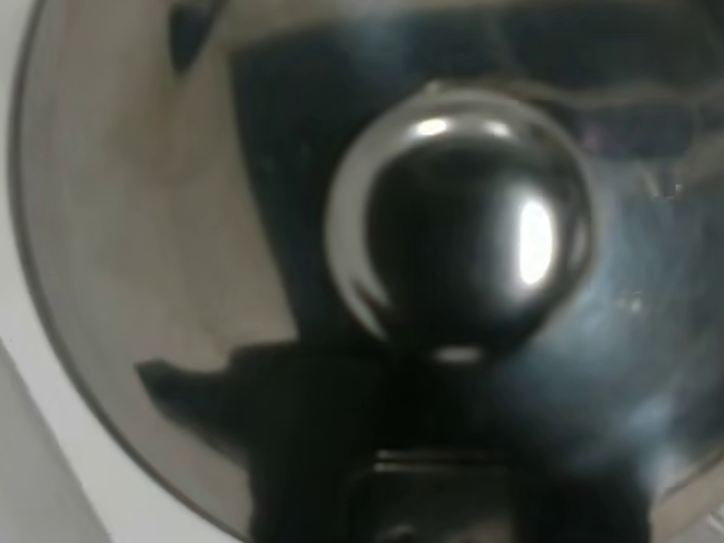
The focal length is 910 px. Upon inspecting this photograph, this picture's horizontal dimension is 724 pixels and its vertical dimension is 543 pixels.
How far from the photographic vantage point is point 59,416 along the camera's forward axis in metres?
0.401

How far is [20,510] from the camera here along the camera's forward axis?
391 mm

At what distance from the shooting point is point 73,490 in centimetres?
41.4

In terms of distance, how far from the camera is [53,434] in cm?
40.9

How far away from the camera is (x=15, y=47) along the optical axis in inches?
11.83

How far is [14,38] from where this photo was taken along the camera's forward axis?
0.980 ft

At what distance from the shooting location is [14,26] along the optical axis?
0.295m
